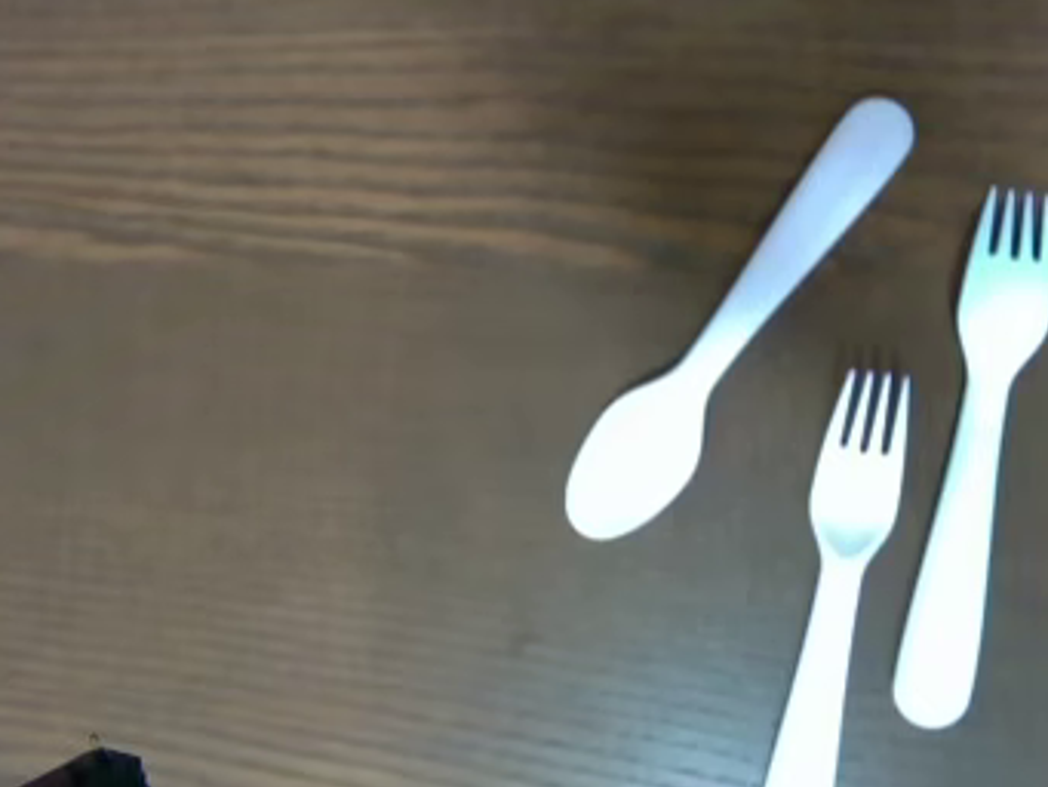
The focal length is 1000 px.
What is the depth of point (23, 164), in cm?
36.2
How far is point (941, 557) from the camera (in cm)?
29.4
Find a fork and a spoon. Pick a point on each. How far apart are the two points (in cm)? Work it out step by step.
Fork: pixel (862, 456), depth ≈ 30.0 cm
Spoon: pixel (637, 459), depth ≈ 31.1 cm
Gap in the image plane ≈ 6.7 cm
Depth gap = 31.1 - 30.0 = 1.1 cm
Total distance = √(gap in the image plane² + depth gap²) = √(6.7² + 1.1²) = 6.8 cm
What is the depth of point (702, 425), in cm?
30.9
